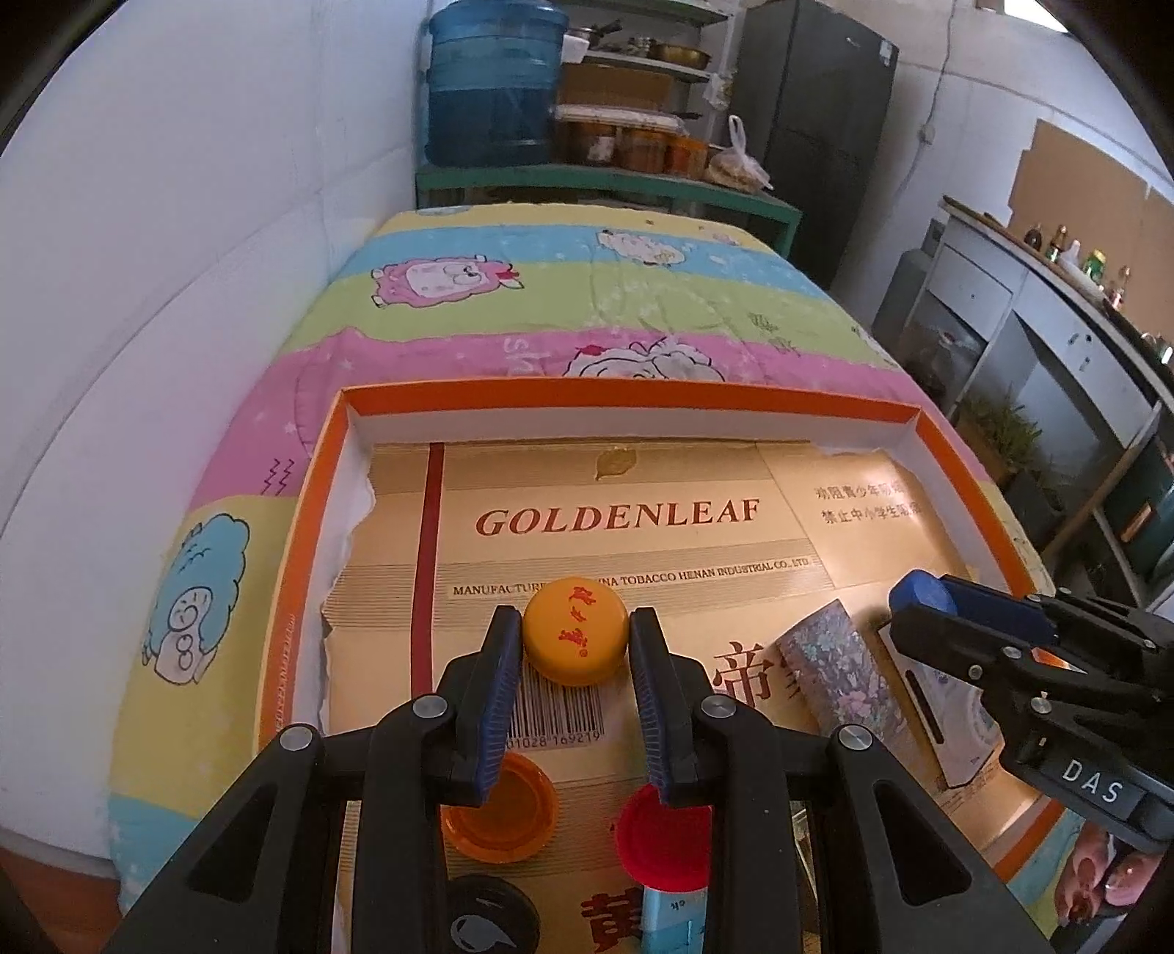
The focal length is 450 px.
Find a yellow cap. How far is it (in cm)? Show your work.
Position in the image: (576, 639)
Edges: (575, 576), (575, 687)
Size in the image = 687 − 576 = 111 px
Real size ≈ 3.1 cm
Depth = focal length × real size ÷ size in the image = 450 × 3.1 ÷ 111 = 12.6 cm
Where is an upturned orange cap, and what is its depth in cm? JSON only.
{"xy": [506, 815], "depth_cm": 9.2}
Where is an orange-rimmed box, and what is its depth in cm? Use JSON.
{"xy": [308, 529], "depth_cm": 12.3}
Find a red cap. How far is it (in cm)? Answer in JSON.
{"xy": [664, 834], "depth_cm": 8.1}
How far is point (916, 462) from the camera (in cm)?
21.0
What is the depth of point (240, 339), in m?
0.201
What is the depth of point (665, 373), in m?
0.239
